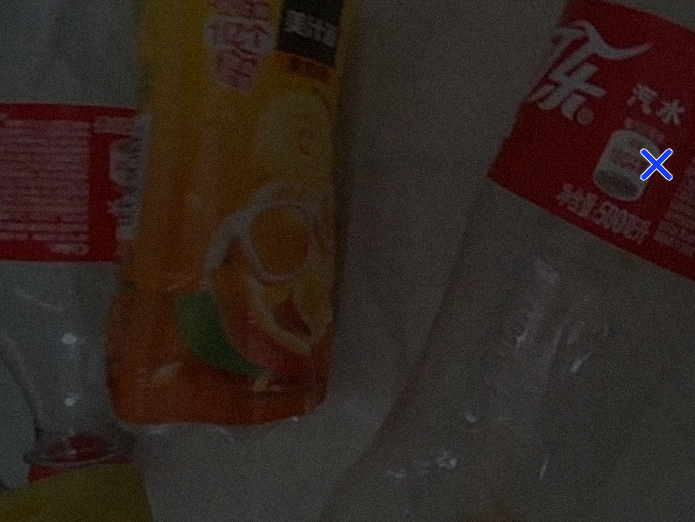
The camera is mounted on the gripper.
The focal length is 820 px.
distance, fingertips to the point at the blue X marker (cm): 8.8
